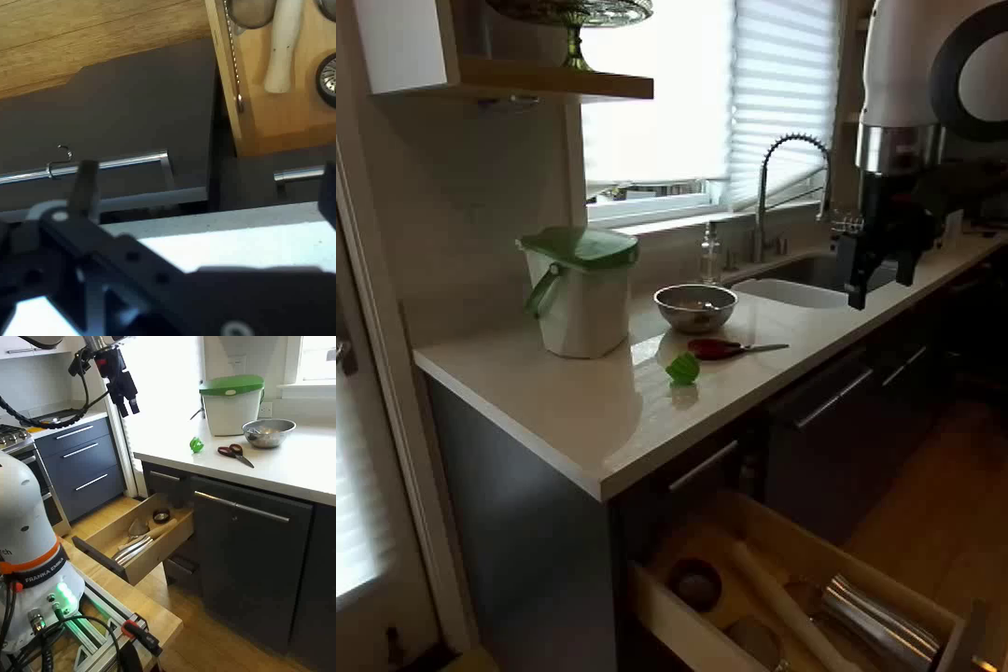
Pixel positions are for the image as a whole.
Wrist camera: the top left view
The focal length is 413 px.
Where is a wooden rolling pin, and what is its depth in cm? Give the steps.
Location: (290, 14)
Opposite edges: (275, 9), (302, 13)
Size in pixels = sqrt((302 - 275)^2 + (13 - 9)^2) = 27 px
True size: about 3.8 cm
Depth = focal length * true size / size in pixels = 413 * 3.8 / 27 = 58.1 cm
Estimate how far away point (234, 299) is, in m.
0.086
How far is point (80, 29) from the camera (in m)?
1.106
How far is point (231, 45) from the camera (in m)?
0.651
